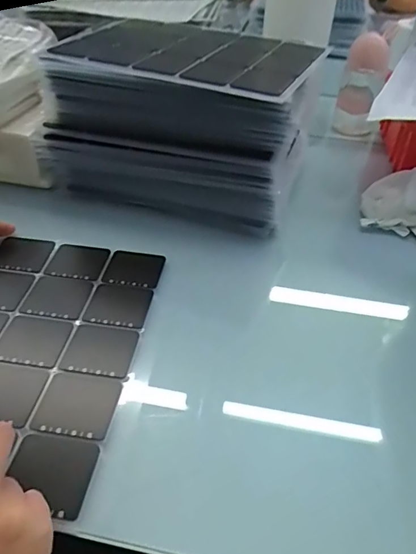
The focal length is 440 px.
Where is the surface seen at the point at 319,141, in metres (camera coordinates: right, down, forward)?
(0.166, -0.201, 0.663)

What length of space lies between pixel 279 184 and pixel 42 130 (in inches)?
10.83

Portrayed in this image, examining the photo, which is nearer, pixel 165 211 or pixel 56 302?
pixel 56 302

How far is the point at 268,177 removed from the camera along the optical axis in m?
0.46

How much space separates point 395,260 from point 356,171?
0.926 feet

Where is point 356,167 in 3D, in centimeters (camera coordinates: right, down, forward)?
(24.6, -18.2, 73.8)

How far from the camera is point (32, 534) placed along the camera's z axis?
22.5cm

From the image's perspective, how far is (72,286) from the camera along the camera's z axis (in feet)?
1.39

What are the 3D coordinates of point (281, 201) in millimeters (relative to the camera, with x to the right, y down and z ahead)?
(80, -82, 486)

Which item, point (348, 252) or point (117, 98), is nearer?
point (117, 98)

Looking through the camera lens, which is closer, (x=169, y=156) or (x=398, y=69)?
(x=169, y=156)

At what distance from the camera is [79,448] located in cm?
31.0

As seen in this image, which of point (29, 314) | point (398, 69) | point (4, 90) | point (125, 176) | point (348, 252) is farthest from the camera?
point (398, 69)

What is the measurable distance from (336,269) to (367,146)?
0.882ft

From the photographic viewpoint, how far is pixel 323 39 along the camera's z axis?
0.61 metres

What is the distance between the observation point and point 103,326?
1.273ft

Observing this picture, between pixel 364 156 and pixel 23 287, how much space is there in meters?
0.57

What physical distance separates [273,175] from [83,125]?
210 mm

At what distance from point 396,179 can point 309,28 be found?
248mm

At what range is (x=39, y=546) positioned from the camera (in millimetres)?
226

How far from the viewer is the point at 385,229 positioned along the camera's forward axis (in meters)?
0.51

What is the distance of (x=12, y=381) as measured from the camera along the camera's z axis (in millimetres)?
353

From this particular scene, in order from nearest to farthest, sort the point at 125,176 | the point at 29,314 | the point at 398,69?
the point at 29,314
the point at 125,176
the point at 398,69
